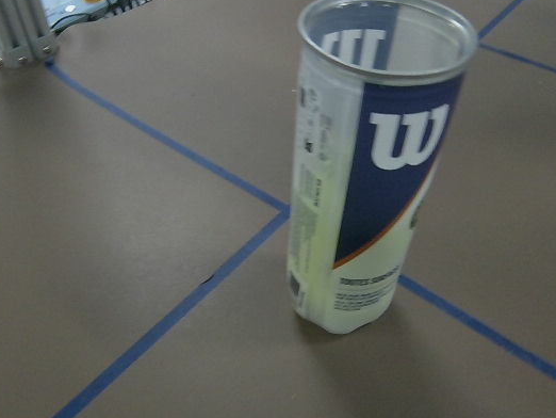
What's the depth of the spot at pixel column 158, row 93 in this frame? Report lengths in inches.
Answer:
The spot at pixel column 158, row 93 sits about 21.2 inches away.
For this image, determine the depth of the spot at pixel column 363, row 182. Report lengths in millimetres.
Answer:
Maybe 246 millimetres.
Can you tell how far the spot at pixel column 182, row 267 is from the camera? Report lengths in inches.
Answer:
It's 15.0 inches away.
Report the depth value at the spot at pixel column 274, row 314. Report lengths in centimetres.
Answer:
Around 35.6 centimetres.
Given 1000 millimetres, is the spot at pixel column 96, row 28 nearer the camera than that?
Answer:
yes
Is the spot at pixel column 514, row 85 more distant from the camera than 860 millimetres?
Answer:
no
